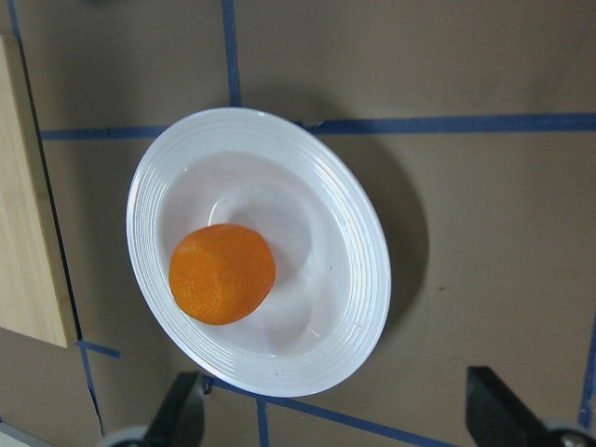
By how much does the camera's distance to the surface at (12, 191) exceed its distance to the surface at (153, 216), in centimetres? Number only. 10.9
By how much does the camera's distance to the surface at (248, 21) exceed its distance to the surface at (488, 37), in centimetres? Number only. 6.0
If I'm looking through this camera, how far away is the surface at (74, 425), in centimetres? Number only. 55.6
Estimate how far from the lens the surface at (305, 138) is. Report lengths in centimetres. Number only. 27.1
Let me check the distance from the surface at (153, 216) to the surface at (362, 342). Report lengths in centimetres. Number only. 19.3
